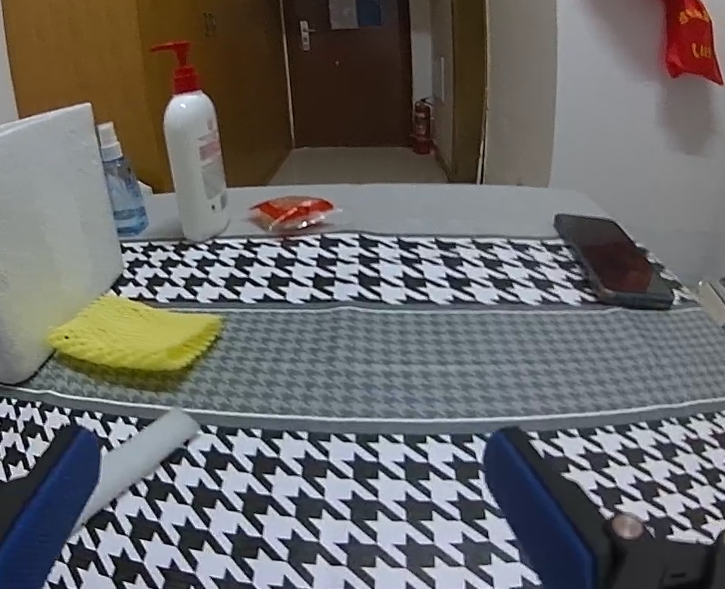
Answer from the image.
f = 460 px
Say whether the point at (231, 67) sits closer to the lens than the point at (600, 325) does.

no

Give me the range from the camera to the point at (679, 250).

4.4 ft

What's the range from the camera to the point at (613, 203)?

4.2 ft

How far into the scene is the point at (107, 567), counting from the camera?

0.5 ft

